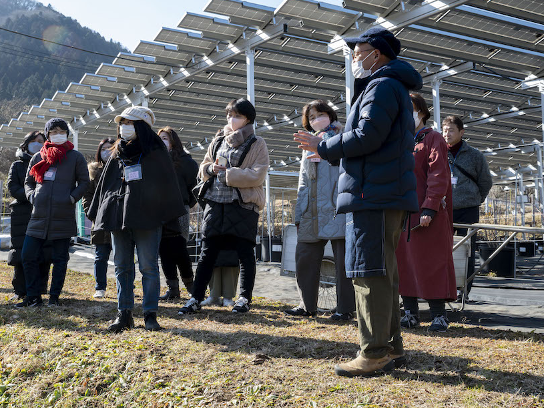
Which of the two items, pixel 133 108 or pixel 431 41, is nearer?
pixel 133 108

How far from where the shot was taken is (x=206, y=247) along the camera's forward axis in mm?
4957

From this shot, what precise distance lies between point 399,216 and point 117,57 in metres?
12.3

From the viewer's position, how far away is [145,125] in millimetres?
4331

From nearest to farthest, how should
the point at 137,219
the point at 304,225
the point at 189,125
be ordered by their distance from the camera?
the point at 137,219, the point at 304,225, the point at 189,125

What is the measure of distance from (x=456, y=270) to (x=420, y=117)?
1471mm

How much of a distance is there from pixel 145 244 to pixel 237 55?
31.6 ft

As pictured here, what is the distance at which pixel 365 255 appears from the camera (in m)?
2.95

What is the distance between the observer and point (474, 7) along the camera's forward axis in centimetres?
1092

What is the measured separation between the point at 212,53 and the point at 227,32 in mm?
1308

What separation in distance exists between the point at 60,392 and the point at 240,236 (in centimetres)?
192

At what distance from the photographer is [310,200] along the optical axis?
16.2 ft

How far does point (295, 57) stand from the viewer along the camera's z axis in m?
13.5

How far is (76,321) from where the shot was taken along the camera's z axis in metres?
4.76

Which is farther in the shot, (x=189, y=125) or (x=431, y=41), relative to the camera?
(x=189, y=125)

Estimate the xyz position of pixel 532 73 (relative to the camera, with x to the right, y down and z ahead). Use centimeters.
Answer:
(630, -314, 1411)

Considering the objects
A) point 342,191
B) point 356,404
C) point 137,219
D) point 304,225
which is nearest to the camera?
point 356,404

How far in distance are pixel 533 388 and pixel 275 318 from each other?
2352 mm

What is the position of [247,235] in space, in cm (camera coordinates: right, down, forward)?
(-21, 26, 492)

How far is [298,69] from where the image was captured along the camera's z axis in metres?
14.1

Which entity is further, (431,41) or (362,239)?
(431,41)

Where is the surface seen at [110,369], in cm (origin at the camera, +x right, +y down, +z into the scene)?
(-98, 100, 352)

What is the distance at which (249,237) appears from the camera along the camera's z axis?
494 cm
